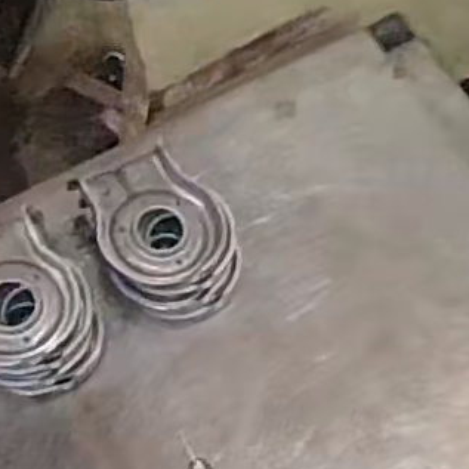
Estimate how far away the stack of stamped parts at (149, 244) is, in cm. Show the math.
Opposite edges: (132, 158), (203, 319)
True size ≈ 15.3 cm
Size in the image = √((203 − 132)² + (319 − 158)²) = 176 px
Focal length ≈ 860 px
Depth = focal length × true size / size in the image = 860 × 15.3 / 176 = 74.8 cm
